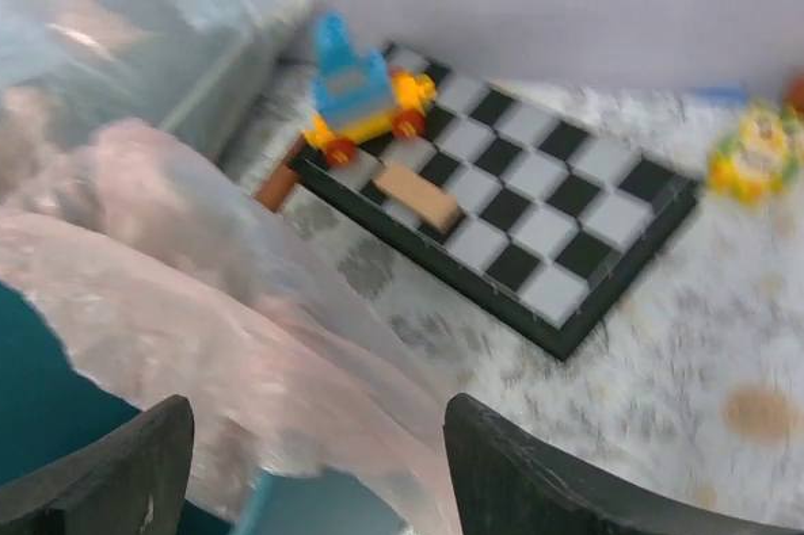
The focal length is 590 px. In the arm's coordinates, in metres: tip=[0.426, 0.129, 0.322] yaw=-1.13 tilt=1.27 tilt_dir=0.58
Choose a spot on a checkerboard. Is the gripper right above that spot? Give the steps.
Checkerboard: pixel (514, 203)
Where the gripper would land: (411, 451)
Gap right in the picture ≈ 0.033 m
Gap up in the picture ≈ 0.221 m
Picture right, in the arm's axes = (cos(yaw), sin(yaw)) = (cos(-1.13), sin(-1.13)) = (0.427, -0.904)
Picture up, in the arm's axes = (-sin(yaw), cos(yaw)) = (0.904, 0.427)
Move = gap right × picture right + gap up × picture up = 0.033 × (0.427, -0.904) + 0.221 × (0.904, 0.427) = (0.214, 0.065) m
Goal = tip + move = (0.426, 0.129) + (0.214, 0.065) = (0.640, 0.194) m
Length of the move = √(0.214² + 0.065²) = 0.224 m
Lined up (within 0.02 m)? 0.224 ≥ 0.02, so no
